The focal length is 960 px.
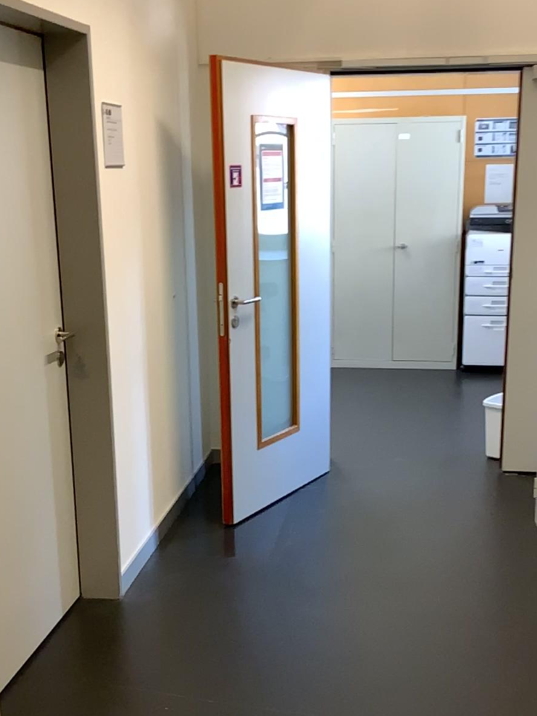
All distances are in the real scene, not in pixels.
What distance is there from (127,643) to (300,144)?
247 centimetres

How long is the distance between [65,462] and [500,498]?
2.20 meters

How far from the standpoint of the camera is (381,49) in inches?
183

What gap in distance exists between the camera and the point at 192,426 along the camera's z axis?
4866mm

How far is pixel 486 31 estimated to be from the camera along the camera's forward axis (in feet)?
15.1

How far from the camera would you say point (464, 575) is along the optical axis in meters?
3.74

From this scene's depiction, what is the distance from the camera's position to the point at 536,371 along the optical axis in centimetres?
465

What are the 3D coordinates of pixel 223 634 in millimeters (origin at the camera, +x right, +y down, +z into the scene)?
(-156, 956, 3311)

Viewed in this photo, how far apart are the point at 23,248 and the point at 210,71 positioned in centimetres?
185

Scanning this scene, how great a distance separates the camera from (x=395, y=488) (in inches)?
187

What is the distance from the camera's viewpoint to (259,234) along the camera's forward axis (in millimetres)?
4316

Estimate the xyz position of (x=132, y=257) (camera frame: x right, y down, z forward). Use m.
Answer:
(-0.53, -0.39, 3.79)

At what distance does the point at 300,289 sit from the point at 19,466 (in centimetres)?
199

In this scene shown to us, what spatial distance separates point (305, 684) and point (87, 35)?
7.23ft

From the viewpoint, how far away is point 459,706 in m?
2.82

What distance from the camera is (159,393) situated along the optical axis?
4.61m

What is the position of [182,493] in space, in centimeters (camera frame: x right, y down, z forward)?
(-42, 67, 475)
